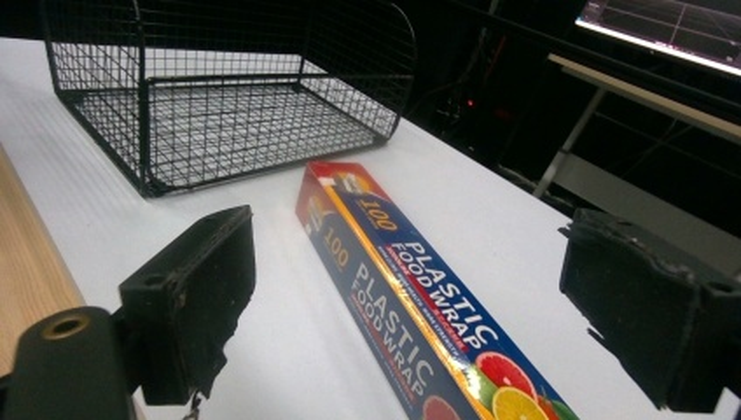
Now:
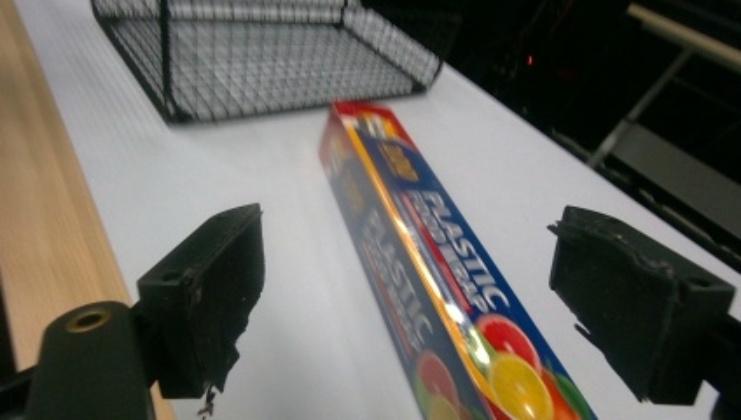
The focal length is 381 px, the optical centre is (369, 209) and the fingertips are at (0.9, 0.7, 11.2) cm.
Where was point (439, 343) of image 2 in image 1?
[441, 383]
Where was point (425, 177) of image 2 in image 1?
[404, 227]
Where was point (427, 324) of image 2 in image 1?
[427, 367]
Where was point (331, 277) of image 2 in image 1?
[324, 332]
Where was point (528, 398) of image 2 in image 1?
out of view
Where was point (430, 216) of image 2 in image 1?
[415, 263]
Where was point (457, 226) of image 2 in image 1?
[440, 271]
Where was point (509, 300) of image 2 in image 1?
[497, 334]
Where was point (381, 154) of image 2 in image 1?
[360, 208]
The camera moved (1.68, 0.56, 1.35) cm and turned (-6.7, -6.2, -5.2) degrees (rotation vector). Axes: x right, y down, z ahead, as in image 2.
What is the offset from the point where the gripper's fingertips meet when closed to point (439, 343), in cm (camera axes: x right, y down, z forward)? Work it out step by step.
Match in image 1: (441, 383)
Lens distortion: small
Corrected for the turn = (441, 383) rotated by (6.7, 6.2, 5.2) degrees = (466, 342)
Parallax in x = 466 - 439 = 27 px
Pixels from centre = 466 - 369 = 97 px
Depth = (focal length · move right - pixels from centre · move ahead) / parallax = (381 · 1.68 - 97 · 1.35) / 27 = (640.08 - 130.95) / 27 = 509.13 / 27 = 18.9 cm
Right of the camera = (x - centre x) · depth / focal length = (439 - 369) · 18.9 / 381 = 3.5 cm
Down from the camera = (y - centre y) · depth / focal length = (343 - 209) · 18.9 / 381 = 6.6 cm
Offset = (right, down, depth) - fingertips = (3.5, 6.6, 18.9) - (0.9, 0.7, 11.2) = (2.6, 5.9, 7.7) cm
Between the fingers? no
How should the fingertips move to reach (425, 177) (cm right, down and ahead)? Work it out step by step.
Match in image 1: (404, 227)
Lens distortion: small
Corrected for the turn = (404, 227) rotated by (6.7, 6.2, 5.2) degrees = (446, 187)
Parallax in x = 446 - 425 = 21 px
Pixels from centre = 446 - 369 = 77 px
Depth = (focal length · move right - pixels from centre · move ahead) / parallax = (381 · 1.68 - 77 · 1.35) / 21 = (640.08 - 103.95) / 21 = 536.13 / 21 = 25.5 cm
Right of the camera = (x - centre x) · depth / focal length = (425 - 369) · 25.5 / 381 = 3.7 cm
Down from the camera = (y - centre y) · depth / focal length = (177 - 209) · 25.5 / 381 = -2.1 cm
Offset = (right, down, depth) - fingertips = (3.7, -2.1, 25.5) - (0.9, 0.7, 11.2) = (2.8, -2.8, 14.3) cm
Between the fingers? no
